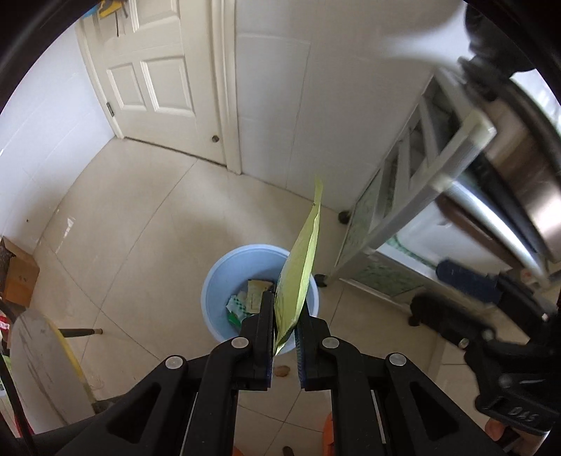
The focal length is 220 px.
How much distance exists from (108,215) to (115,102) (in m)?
0.620

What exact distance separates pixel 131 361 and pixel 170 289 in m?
0.329

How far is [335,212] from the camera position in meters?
0.923

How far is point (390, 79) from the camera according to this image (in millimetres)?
384

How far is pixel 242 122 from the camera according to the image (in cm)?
70.5

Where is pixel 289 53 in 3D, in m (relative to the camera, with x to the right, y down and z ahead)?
(0.012, -0.487, 0.422)

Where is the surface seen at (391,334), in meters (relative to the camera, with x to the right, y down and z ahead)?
(0.405, 0.345, 0.738)

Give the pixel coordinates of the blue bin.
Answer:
(214,290)

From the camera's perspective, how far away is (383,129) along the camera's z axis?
0.524 meters

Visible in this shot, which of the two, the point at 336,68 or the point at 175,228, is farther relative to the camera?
the point at 175,228

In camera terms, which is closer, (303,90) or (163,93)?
(303,90)

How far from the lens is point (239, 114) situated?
67.3 cm

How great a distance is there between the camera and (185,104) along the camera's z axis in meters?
0.694

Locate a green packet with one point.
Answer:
(298,277)

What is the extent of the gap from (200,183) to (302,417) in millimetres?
1003

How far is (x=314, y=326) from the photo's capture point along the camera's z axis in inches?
3.47

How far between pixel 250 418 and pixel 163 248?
691mm

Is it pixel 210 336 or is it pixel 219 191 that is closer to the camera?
pixel 210 336

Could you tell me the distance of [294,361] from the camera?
2.186 ft
